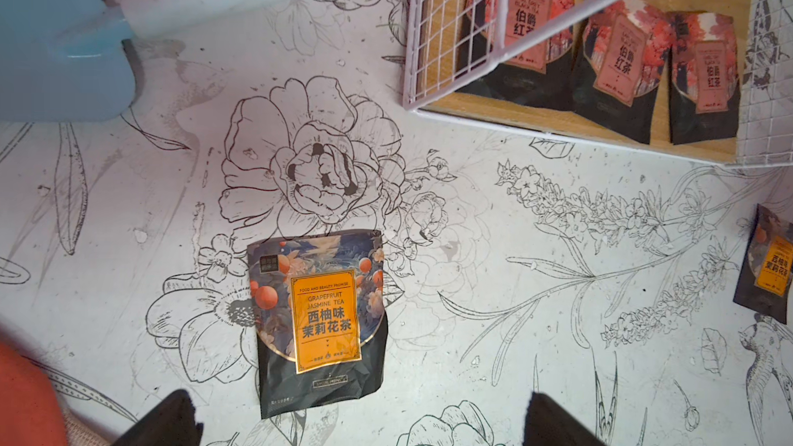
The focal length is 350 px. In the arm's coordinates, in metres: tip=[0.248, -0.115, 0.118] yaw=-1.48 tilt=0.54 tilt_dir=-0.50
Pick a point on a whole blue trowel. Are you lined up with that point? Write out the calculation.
Whole blue trowel: pixel (3, 38)
Going straight down, the gripper lands at: (304, 309)
Offset right in the image ≈ -0.127 m
Offset up in the image ≈ 0.122 m
Image right, in the arm's axes = (cos(yaw), sin(yaw)) = (cos(-1.48), sin(-1.48)) = (0.091, -0.996)
Image up, in the arm's axes = (-sin(yaw), cos(yaw)) = (0.996, 0.091)
Move = offset right * image right + offset up * image up = -0.127 * (0.091, -0.996) + 0.122 * (0.996, 0.091) = (0.110, 0.138) m
Goal = tip + move = (0.248, -0.115) + (0.110, 0.138) = (0.358, 0.023) m
Length of the move = sqrt(0.110^2 + 0.138^2) = 0.176 m
Lined up (within 0.02 m)? 0.176 >= 0.02, so no
